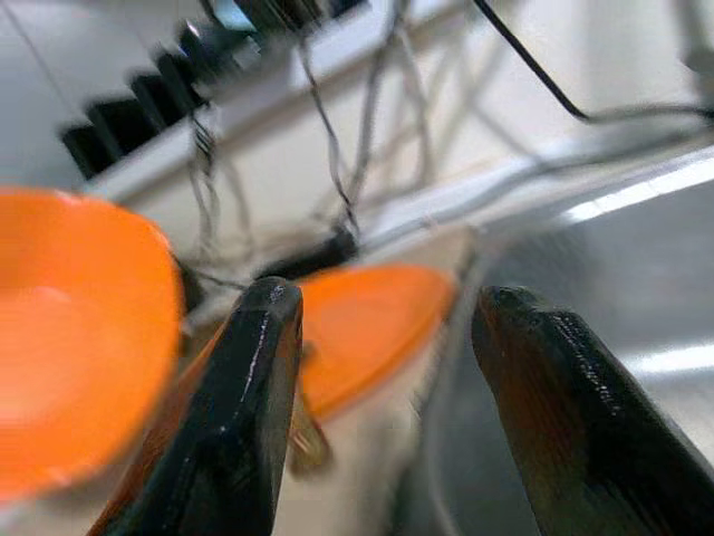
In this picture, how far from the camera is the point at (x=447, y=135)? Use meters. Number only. 0.499
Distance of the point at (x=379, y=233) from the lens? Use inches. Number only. 21.8
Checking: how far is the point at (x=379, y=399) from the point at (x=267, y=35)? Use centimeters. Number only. 39.5
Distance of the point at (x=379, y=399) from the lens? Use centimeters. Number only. 24.5
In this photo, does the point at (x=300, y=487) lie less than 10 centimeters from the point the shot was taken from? No.
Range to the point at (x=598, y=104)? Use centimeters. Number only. 43.9
